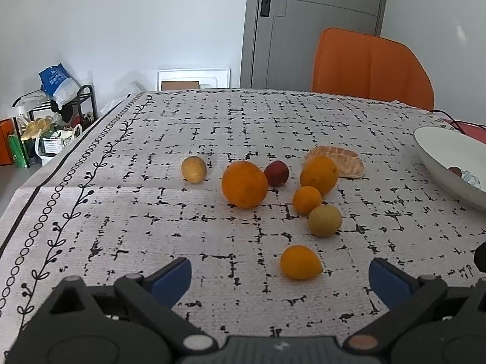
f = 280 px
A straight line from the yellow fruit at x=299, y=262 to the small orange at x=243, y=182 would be 0.085 meters long.
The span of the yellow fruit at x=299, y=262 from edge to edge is 0.028 meters.
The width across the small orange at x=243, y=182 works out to 0.040 meters.
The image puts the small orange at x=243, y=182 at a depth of 0.230 meters.
